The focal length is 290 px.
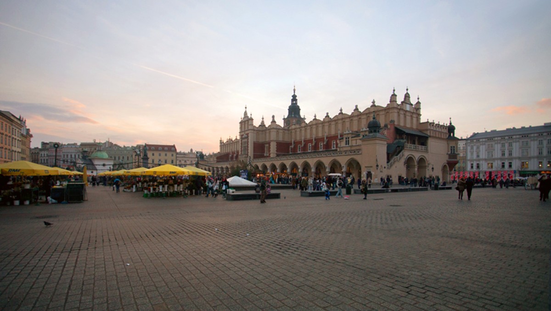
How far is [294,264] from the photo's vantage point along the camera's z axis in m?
5.37

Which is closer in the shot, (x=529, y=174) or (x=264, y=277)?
(x=264, y=277)

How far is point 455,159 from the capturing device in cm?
5538

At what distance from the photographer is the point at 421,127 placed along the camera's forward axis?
55.5m

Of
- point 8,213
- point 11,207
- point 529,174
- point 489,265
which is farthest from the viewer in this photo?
point 529,174

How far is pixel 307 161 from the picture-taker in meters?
54.0

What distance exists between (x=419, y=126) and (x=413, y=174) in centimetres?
1170

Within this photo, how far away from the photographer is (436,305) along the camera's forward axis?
3.70 metres

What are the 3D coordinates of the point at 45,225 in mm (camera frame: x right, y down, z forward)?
(-7329, 2214, 9383)

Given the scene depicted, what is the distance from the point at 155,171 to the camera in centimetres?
2047

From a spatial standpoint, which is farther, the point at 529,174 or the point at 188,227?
the point at 529,174

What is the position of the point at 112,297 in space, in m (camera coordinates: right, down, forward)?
(-2.16, 1.88, 3.91)

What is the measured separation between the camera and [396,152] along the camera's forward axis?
1841 inches

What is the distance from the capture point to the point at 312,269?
5.05 meters

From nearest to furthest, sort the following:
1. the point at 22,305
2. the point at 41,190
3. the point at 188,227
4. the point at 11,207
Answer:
1. the point at 22,305
2. the point at 188,227
3. the point at 11,207
4. the point at 41,190

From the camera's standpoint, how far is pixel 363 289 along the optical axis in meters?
4.18

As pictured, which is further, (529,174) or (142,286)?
(529,174)

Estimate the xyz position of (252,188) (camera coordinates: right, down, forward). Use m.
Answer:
(-2.63, 3.85, 34.09)

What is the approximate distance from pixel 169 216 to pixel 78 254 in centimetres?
564

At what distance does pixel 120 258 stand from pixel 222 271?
2.23m

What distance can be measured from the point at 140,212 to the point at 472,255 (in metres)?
12.2

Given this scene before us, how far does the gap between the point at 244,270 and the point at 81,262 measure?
310 centimetres

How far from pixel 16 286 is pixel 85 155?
7616 cm
